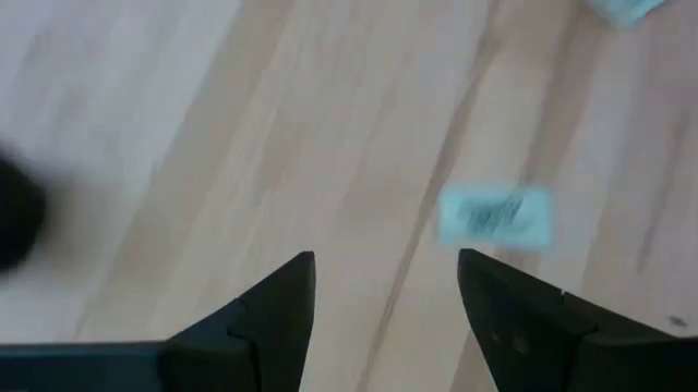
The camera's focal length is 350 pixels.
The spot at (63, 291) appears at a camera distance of 249 mm.
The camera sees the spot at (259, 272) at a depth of 223 mm.
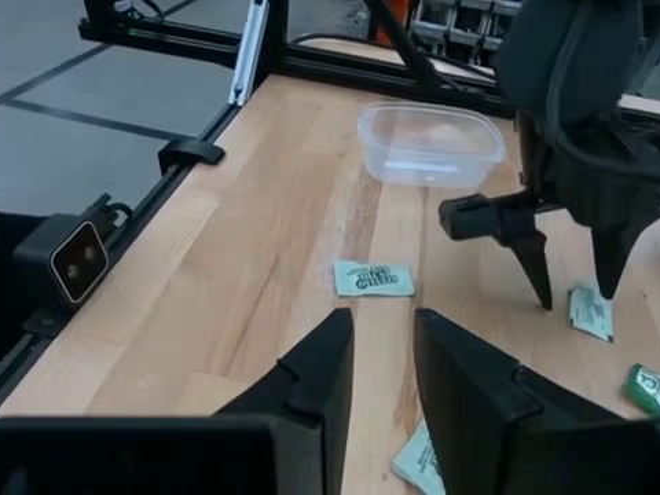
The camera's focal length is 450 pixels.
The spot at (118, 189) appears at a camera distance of 1643 mm.
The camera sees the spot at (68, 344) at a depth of 279 mm.
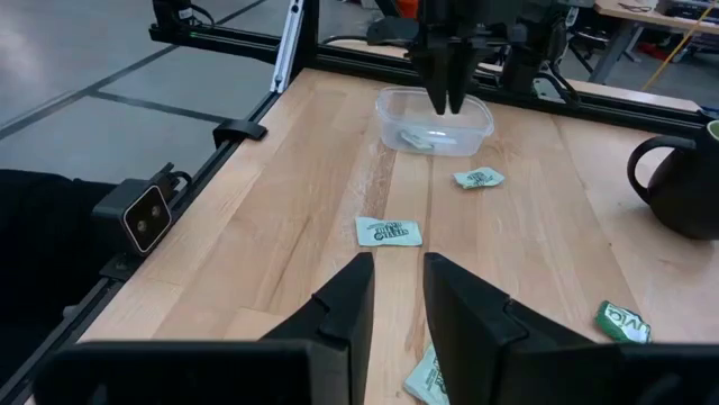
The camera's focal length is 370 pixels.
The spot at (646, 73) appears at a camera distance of 3166 mm.
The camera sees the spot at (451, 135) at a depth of 448 mm.
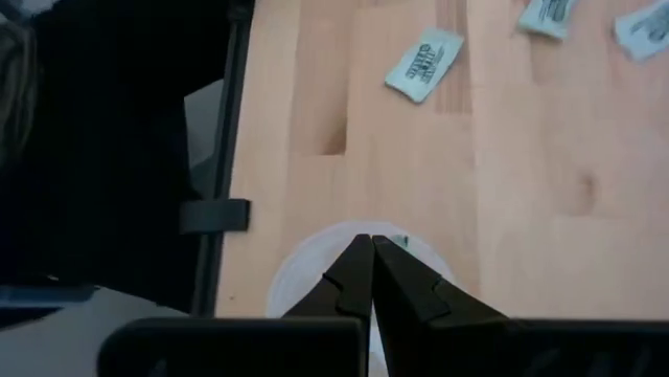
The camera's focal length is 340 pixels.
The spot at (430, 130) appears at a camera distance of 251 mm.
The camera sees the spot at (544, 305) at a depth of 211 mm.
